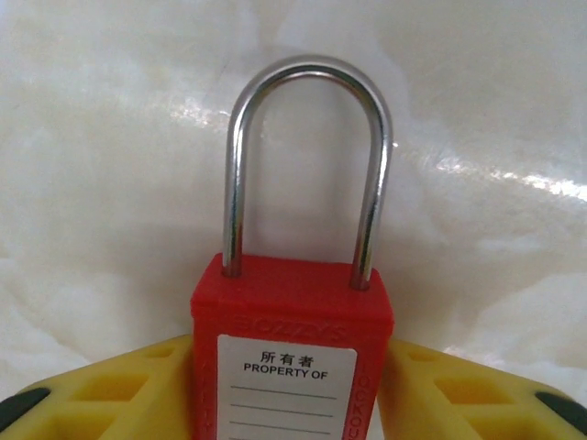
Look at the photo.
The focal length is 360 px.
[INFO] the shackle at [307, 165] depth (from camera): 3.0 inches
[INFO] the label at [286, 380] distance to camera: 2.9 inches
[INFO] viewer distance to pixel [483, 270]: 3.3 inches
[INFO] lens-to-pixel [334, 229] distance: 3.2 inches
[INFO] the shackle at [307, 165] distance from the label at [286, 380]: 1.8 inches
[INFO] pixel [109, 301] to pixel [232, 304] dist: 1.7 inches
[INFO] closer to camera (pixel [232, 304] vs pixel [109, 301]): pixel [232, 304]
